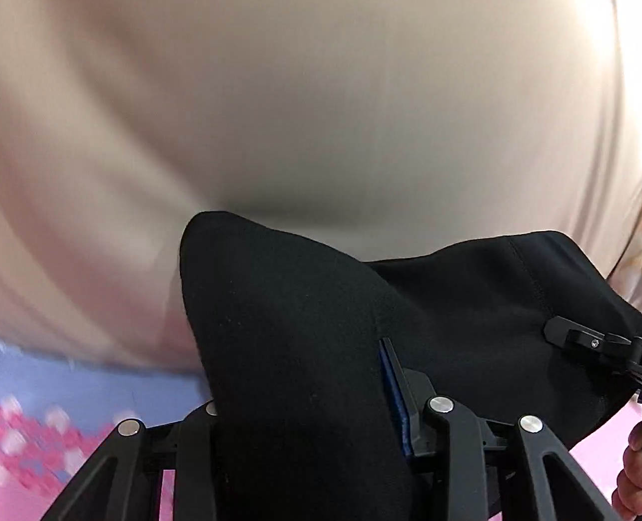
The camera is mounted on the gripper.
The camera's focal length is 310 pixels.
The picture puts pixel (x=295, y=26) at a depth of 148 millimeters.
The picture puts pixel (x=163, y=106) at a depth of 154 millimeters.
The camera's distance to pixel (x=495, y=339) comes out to 145 millimeters.
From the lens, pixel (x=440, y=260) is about 186 millimeters away.
